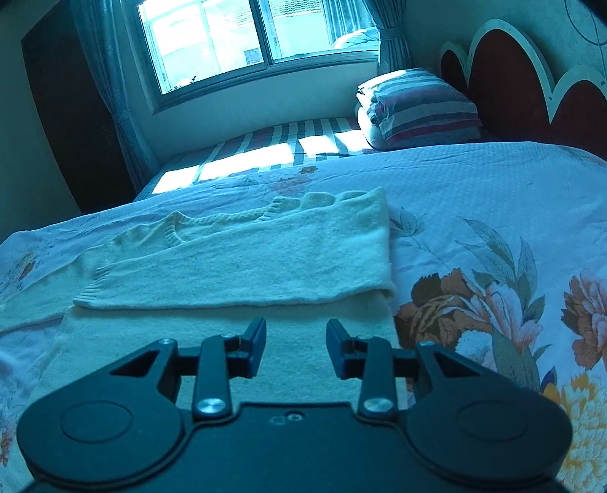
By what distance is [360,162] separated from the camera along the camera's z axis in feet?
1.39

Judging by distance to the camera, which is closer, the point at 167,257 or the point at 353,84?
the point at 167,257

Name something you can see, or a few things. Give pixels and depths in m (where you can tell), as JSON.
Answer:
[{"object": "floral bedspread", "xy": [494, 212], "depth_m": 0.268}, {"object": "window", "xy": [246, 38]}, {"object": "red scalloped headboard", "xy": [509, 76]}, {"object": "cream knit sweater", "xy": [242, 262], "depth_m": 0.287}]

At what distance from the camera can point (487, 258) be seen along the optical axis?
8.73 inches

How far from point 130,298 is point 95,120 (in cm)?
221.6

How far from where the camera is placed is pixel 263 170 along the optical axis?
1223 mm

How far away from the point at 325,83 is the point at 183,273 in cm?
173.0

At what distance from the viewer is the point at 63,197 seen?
6.270ft

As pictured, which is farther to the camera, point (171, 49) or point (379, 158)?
point (171, 49)

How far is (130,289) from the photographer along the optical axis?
0.28 metres

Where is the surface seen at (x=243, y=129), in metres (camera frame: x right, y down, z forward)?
(-0.400, -0.799, 1.796)

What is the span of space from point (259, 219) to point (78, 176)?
253.8 centimetres

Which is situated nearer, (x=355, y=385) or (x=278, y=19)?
(x=355, y=385)

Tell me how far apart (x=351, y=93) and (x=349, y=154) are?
0.77 m

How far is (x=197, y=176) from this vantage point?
4.472 ft

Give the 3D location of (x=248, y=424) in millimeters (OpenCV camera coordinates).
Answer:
(-12, 37, 51)

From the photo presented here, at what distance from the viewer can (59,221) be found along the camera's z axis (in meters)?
1.87

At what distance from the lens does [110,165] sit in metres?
1.85
